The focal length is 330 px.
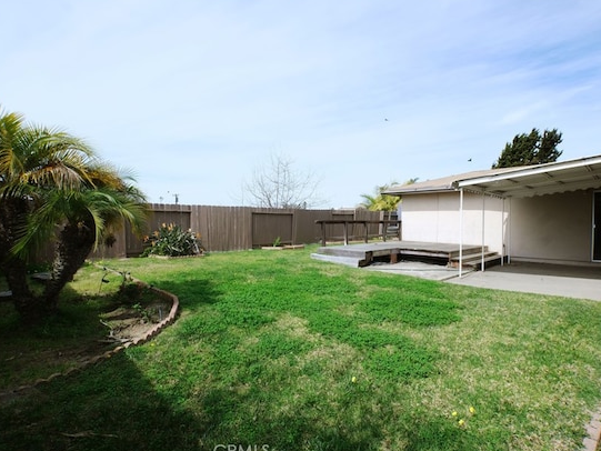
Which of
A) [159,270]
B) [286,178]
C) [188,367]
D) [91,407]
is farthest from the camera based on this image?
[286,178]

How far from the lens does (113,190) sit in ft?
15.8

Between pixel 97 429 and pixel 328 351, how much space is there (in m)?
2.18

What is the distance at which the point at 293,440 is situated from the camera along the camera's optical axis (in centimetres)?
234

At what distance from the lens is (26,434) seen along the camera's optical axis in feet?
7.67

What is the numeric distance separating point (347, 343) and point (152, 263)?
274 inches

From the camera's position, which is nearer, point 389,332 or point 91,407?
point 91,407

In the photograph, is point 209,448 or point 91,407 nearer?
point 209,448

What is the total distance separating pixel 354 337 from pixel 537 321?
9.10 ft

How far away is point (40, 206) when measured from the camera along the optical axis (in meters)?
4.03

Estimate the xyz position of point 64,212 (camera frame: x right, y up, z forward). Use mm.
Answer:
(-2808, 152, 3962)

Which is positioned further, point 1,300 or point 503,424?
point 1,300

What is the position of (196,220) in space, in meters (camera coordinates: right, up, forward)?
(-3.75, 0.18, 11.87)

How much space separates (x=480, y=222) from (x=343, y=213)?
7.53m

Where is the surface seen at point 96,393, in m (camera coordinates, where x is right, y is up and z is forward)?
(-1.76, -1.45, 2.86)

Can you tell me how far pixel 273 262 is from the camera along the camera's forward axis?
9158 mm

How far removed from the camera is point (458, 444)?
7.43 ft

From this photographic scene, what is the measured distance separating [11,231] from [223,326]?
277 centimetres

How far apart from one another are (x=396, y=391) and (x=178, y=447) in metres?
1.82

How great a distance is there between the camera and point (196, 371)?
3212 millimetres

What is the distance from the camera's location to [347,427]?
2.46 m

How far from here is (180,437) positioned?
2.34 meters

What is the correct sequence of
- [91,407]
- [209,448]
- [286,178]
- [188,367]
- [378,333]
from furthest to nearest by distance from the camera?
1. [286,178]
2. [378,333]
3. [188,367]
4. [91,407]
5. [209,448]
